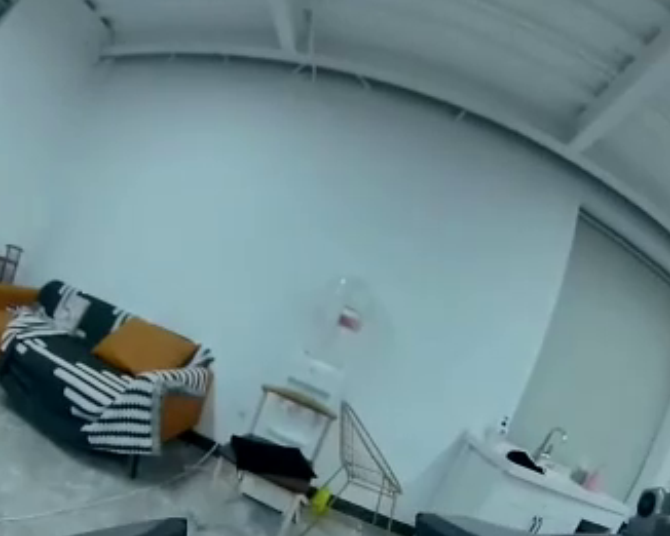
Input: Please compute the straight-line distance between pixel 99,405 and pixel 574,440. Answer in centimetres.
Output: 284.7 centimetres
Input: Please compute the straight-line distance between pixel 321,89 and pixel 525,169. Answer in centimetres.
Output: 146.7 centimetres
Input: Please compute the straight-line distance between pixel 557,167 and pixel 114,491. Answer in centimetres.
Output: 322.9 centimetres
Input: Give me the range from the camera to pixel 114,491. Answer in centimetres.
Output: 93.7 centimetres
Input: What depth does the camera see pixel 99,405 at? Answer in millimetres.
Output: 1095 millimetres
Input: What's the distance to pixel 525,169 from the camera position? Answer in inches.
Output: 78.7 inches
